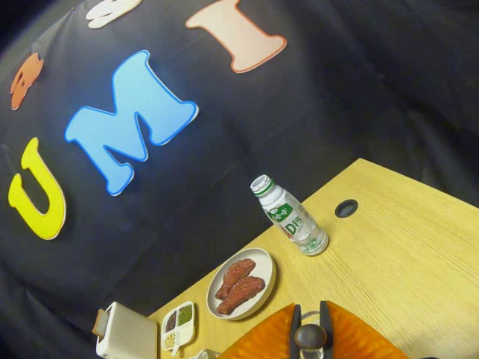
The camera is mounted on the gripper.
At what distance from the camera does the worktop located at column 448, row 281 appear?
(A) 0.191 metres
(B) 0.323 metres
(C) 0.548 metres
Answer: (A)
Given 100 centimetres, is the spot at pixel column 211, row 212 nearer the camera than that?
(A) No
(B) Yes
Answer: (B)
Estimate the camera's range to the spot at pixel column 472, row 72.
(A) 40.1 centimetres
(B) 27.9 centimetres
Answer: (B)
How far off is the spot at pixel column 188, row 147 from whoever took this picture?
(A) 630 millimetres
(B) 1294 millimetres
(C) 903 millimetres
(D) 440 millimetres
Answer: (A)
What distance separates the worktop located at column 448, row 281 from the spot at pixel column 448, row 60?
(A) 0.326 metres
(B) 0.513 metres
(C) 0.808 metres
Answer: (B)
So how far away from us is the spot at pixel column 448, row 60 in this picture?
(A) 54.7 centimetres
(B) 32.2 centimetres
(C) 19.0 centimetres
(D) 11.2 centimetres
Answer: (B)
